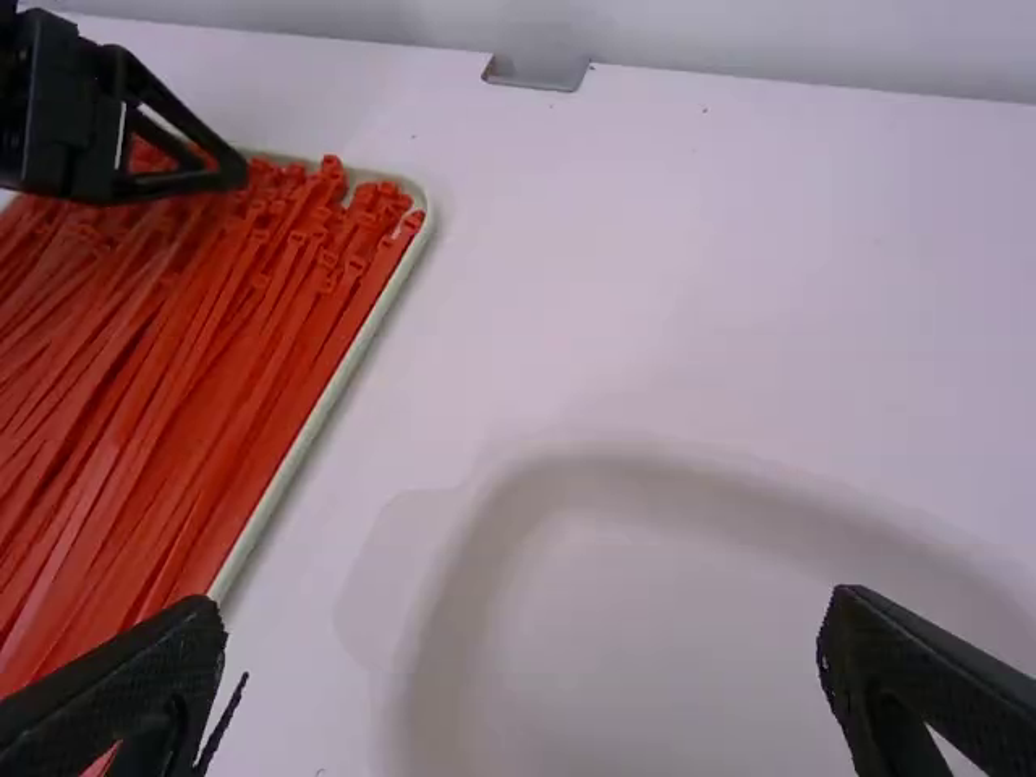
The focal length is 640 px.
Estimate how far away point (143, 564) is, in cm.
25.3
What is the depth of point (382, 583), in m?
0.208
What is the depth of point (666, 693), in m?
0.215
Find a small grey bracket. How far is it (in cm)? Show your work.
Location: (556, 73)
Edges: (483, 71), (585, 73)
Span in pixels = sqrt((585 - 483)^2 + (73 - 71)^2) = 102 px
True span: about 6.8 cm
Depth = focal length * true span / span in pixels = 640 * 6.8 / 102 = 42.7 cm
